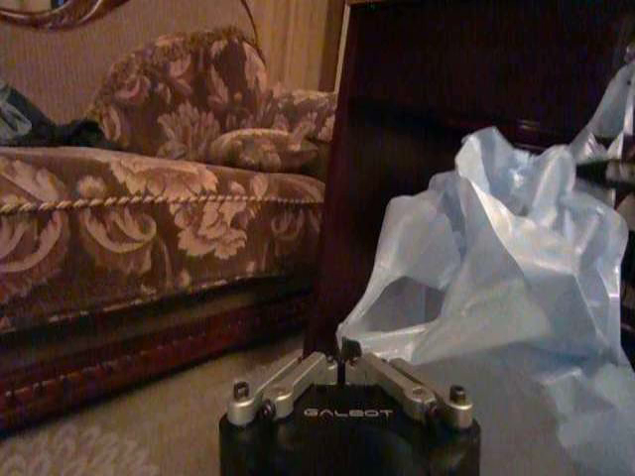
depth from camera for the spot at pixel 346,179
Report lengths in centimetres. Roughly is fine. 64 cm
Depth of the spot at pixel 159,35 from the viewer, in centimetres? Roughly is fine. 148 cm
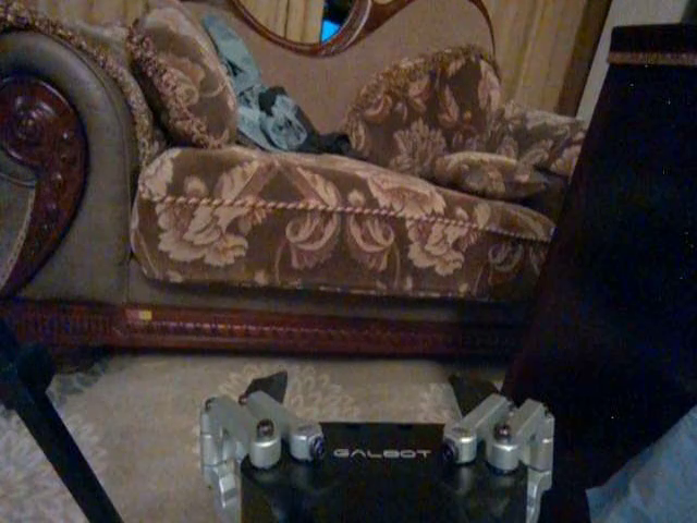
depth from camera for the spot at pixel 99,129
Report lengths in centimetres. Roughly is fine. 74 cm
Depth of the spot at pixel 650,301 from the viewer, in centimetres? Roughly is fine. 59 cm
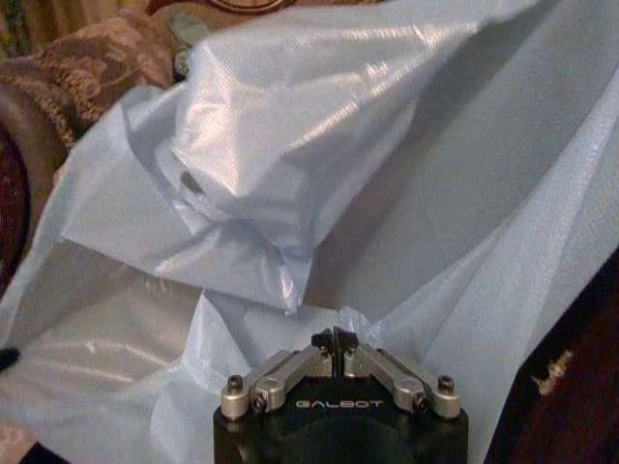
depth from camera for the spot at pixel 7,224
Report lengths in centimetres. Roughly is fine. 90 cm
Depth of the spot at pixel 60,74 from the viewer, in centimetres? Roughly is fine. 85 cm
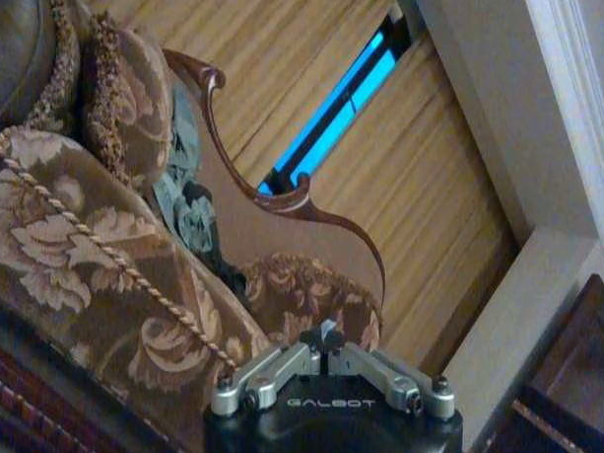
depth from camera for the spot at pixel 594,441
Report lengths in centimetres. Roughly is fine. 51 cm
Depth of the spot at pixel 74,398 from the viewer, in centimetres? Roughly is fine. 64 cm
